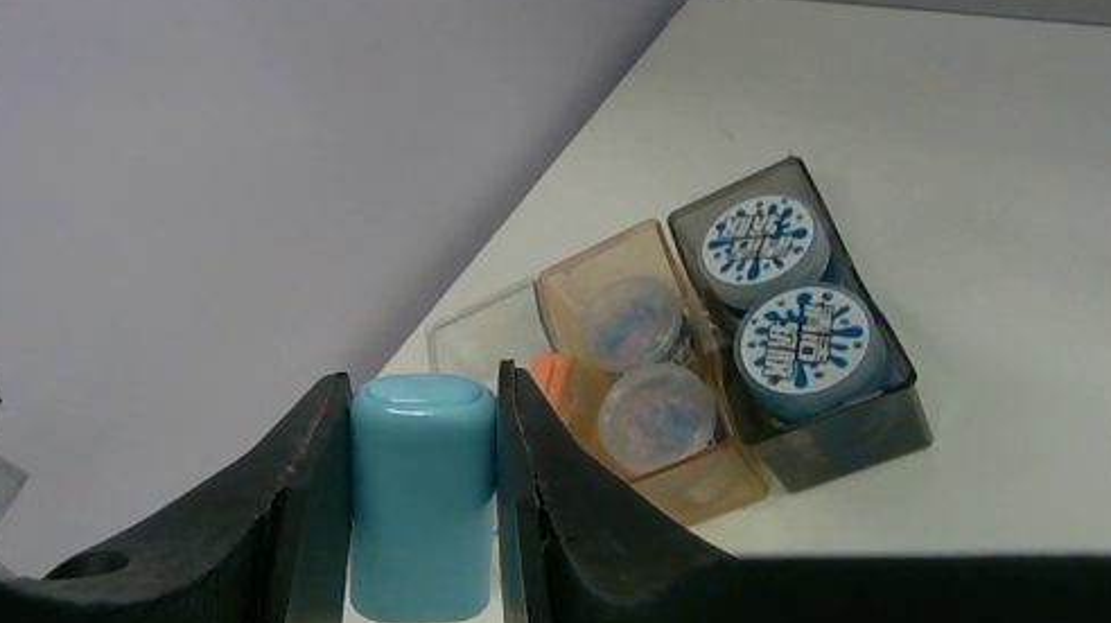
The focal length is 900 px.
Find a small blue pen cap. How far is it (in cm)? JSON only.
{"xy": [421, 556], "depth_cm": 13.5}
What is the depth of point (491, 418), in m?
0.133
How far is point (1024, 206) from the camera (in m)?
0.468
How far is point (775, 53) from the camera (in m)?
0.645
